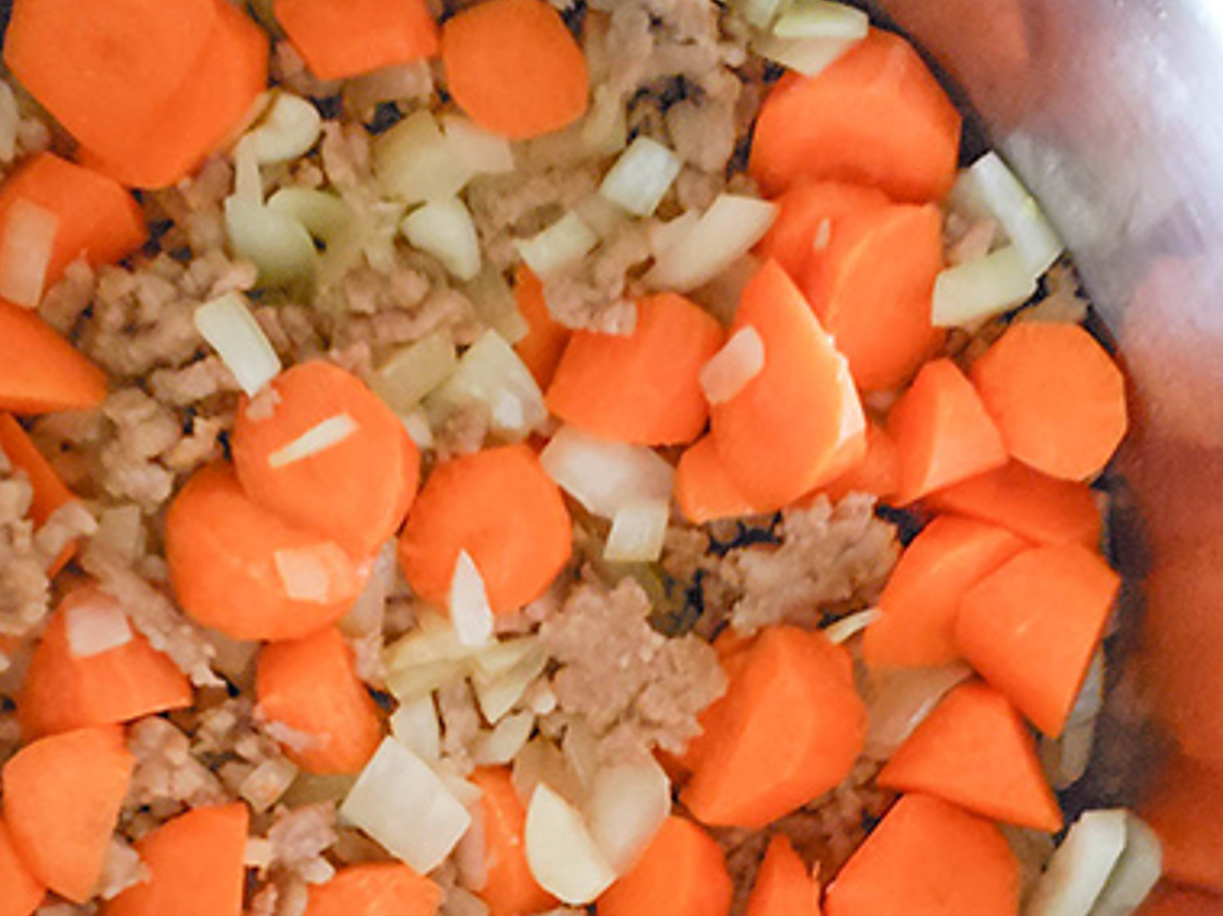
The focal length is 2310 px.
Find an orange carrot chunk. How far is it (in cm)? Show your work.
Pixel: (788, 401)
Edges: (779, 266), (788, 504)
Size in pixels = √((788 − 779)² + (504 − 266)²) = 238 px
Real size ≈ 3.4 cm
Distance from the camera = focal length × real size / size in pixels = 2310 × 3.4 / 238 = 33.0 cm
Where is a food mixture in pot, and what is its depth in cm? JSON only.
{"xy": [398, 595], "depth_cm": 34.2}
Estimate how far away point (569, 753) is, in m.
0.342
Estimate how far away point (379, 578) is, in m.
0.339
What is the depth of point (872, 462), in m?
0.333
